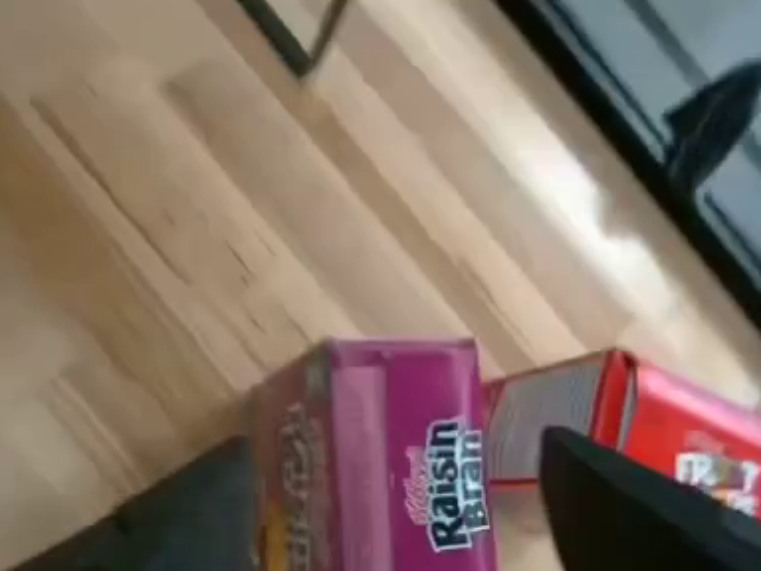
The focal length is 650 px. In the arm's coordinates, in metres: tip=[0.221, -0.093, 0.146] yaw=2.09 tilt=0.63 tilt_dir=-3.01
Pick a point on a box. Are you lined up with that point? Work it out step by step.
Box: pixel (377, 560)
Spot straight below the gripper: (340, 463)
Offset right in the picture ≈ 0.009 m
Offset up in the picture ≈ -0.021 m
Picture right, in the arm's axes = (cos(yaw), sin(yaw)) = (cos(2.09), sin(2.09)) = (-0.496, 0.868)
Picture up, in the arm's axes = (-sin(yaw), cos(yaw)) = (-0.868, -0.496)
Move = offset right × picture right + offset up × picture up = 0.009 × (-0.496, 0.868) + (-0.021) × (-0.868, -0.496) = (0.014, 0.018) m
Target = tip + move = (0.221, -0.093) + (0.014, 0.018) = (0.235, -0.075) m
Distance to move = √(0.014² + 0.018²) = 0.023 m
Lined up (within 0.02 m)? 0.023 ≥ 0.02, so no
